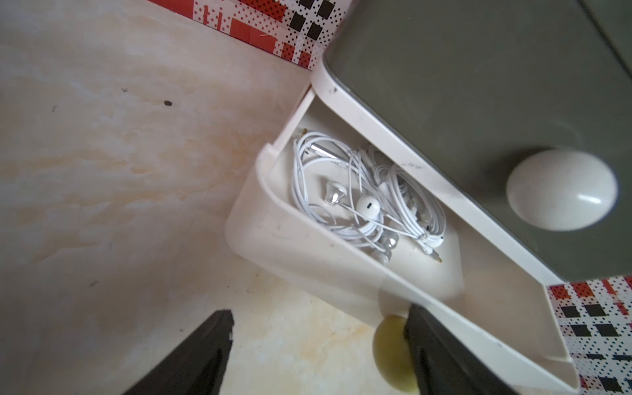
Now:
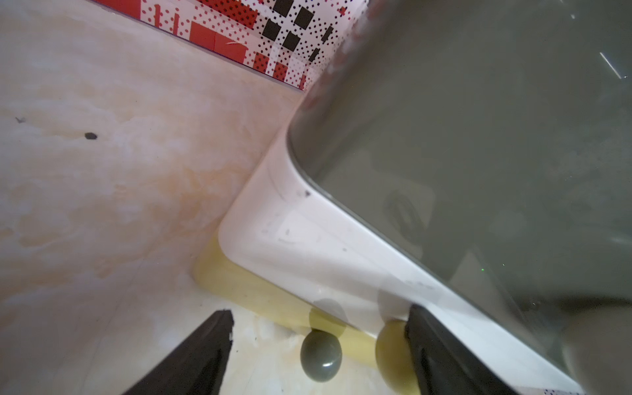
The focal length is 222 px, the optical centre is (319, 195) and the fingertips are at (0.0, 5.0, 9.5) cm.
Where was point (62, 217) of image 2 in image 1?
[154, 156]
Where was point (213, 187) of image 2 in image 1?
[254, 147]
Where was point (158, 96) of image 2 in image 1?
[210, 77]
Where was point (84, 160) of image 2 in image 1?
[165, 120]
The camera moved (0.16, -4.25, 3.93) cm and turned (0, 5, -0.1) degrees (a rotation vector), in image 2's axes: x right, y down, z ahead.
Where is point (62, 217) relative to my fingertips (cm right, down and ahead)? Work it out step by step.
Same point in image 1: (154, 156)
Lens distortion: small, but non-square pixels can throw off triangulation
Depth by eye: about 13.3 cm
Right of the camera = (x - centre x) * depth / focal length = (62 - 319) * 13.3 / 222 = -15.4 cm
Down from the camera = (y - centre y) * depth / focal length = (217 - 195) * 13.3 / 222 = 1.3 cm
From the fingertips = (right, down, depth) - fingertips = (-15.4, 1.3, 13.3) - (0.0, 5.0, 9.5) = (-15.4, -3.7, 3.8) cm
Between the fingers? no
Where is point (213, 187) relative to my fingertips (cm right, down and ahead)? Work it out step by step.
Same point in image 1: (254, 147)
Lens distortion: small, but non-square pixels can throw off triangulation
Depth by eye: about 19.4 cm
Right of the camera = (x - centre x) * depth / focal length = (213 - 319) * 19.4 / 222 = -9.3 cm
Down from the camera = (y - centre y) * depth / focal length = (187 - 195) * 19.4 / 222 = -0.7 cm
From the fingertips = (right, down, depth) - fingertips = (-9.3, -0.7, 19.4) - (0.0, 5.0, 9.5) = (-9.3, -5.7, 9.9) cm
Between the fingers? no
